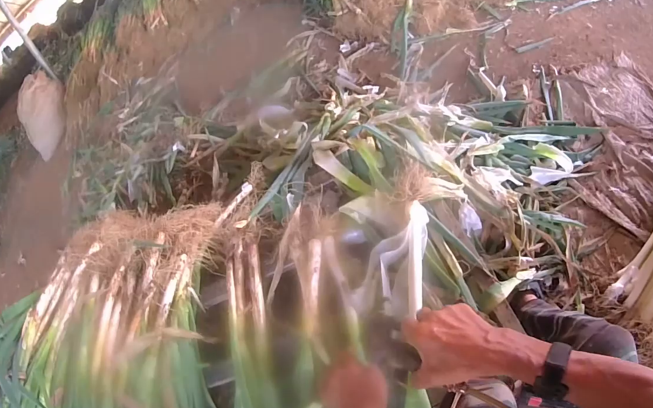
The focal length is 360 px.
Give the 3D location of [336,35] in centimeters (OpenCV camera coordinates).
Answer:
(3.5, -74.3, 146.9)

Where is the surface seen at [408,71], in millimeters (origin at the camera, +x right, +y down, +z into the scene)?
(290, -486, 1228)

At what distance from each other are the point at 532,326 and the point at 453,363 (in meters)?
0.35

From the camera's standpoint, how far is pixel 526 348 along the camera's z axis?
0.30 metres

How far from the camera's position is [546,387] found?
0.27 metres

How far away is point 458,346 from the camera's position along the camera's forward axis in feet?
1.07

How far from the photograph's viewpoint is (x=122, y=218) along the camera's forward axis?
27.29 inches

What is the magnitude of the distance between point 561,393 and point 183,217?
706 millimetres

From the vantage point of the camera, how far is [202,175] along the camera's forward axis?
4.075 ft

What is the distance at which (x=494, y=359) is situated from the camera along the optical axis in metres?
0.30

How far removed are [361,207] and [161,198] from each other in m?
0.91

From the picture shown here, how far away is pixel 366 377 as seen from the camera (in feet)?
1.41

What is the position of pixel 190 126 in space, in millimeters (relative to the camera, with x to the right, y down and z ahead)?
(-559, -316, 1379)

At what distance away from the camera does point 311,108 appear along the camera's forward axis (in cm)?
118.4

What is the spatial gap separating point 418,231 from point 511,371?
1.077 feet

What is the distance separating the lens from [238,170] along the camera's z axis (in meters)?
1.22

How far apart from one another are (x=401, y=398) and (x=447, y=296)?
0.600ft

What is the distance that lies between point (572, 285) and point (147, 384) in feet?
3.06
